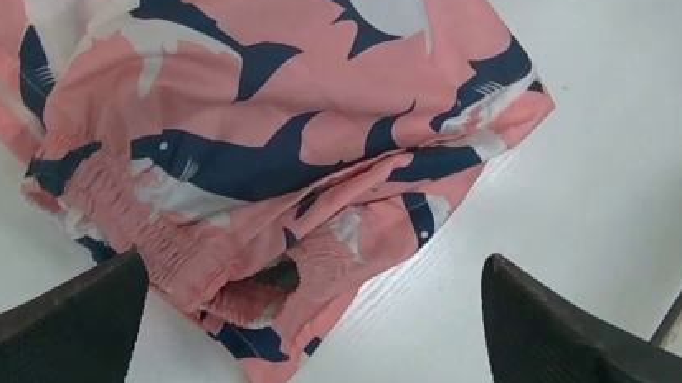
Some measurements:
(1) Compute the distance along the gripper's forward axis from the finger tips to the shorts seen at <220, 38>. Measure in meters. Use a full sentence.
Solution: Projected onto the approach axis, the distance from the fingertips to the shorts seen at <220, 38> comes to 0.14 m.
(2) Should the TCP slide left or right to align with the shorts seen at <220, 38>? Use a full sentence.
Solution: The shorts seen at <220, 38> is positioned to the gripper's left.
